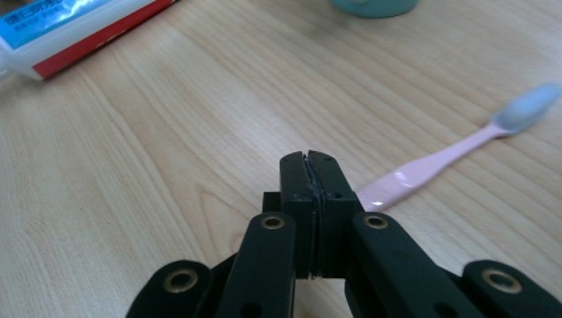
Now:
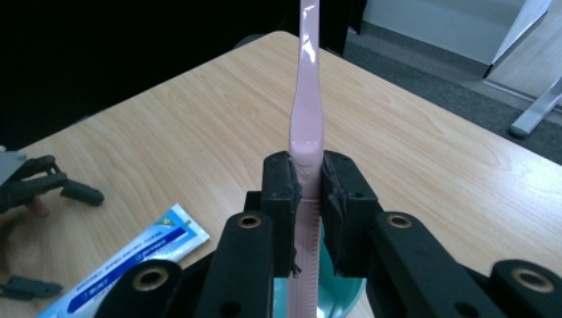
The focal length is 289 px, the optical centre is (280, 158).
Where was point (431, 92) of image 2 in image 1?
out of view
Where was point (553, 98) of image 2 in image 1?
out of view
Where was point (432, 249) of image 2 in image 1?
on the gripper
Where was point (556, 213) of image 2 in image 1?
out of view
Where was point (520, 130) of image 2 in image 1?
out of view
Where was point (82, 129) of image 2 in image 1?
out of view
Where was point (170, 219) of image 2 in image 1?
out of view
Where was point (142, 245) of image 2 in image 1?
out of view
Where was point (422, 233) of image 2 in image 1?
on the gripper
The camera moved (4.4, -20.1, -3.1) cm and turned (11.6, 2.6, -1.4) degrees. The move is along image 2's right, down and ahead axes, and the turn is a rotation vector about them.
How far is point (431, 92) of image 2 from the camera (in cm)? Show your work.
Same point in image 1: out of view, so can't triangulate
Estimated depth ≈ 135.6 cm
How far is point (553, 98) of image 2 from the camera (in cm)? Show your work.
Same point in image 1: out of view, so can't triangulate
Estimated depth ≈ 120.7 cm
